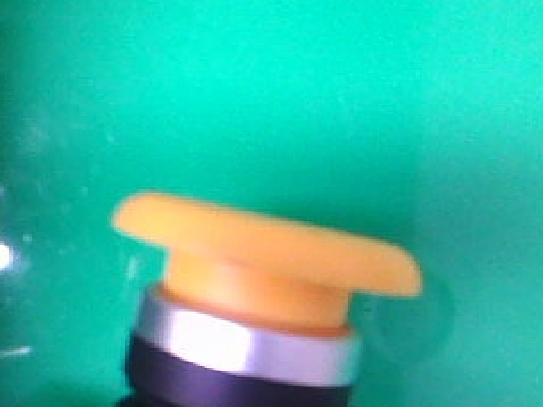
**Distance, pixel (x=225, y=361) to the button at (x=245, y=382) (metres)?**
Just about 0.003 m.

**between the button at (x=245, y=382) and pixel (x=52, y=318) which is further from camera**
Pixel (x=52, y=318) lies farther out.

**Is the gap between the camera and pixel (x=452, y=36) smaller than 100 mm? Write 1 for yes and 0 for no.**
0

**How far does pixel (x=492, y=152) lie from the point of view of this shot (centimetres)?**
That's 16.7 cm.

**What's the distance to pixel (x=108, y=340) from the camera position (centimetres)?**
It's about 15.3 cm away.

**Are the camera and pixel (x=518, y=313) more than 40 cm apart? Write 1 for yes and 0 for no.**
0

